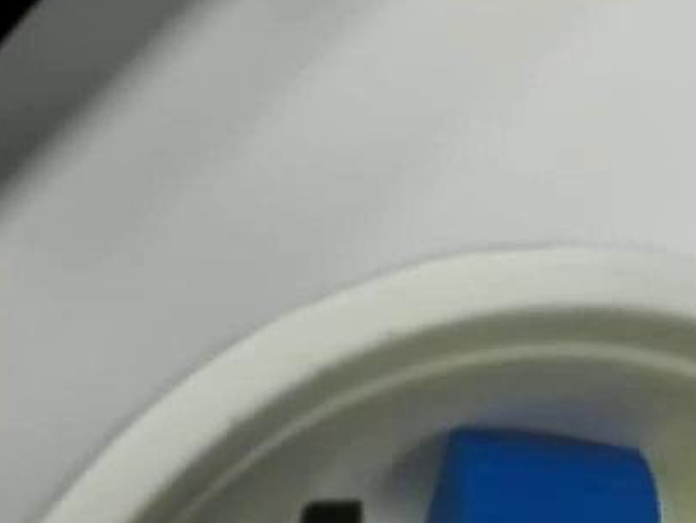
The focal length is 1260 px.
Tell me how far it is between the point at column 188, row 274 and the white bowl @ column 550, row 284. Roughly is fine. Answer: about 7cm
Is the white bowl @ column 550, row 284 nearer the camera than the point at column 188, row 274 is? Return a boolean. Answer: true
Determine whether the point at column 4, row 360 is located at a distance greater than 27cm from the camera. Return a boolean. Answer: false
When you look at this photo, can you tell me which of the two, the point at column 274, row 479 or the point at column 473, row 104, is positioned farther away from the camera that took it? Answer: the point at column 473, row 104
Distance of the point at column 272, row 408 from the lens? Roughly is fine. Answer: about 16cm
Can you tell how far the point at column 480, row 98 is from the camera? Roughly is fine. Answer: about 21cm
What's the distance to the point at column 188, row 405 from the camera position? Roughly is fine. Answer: about 16cm
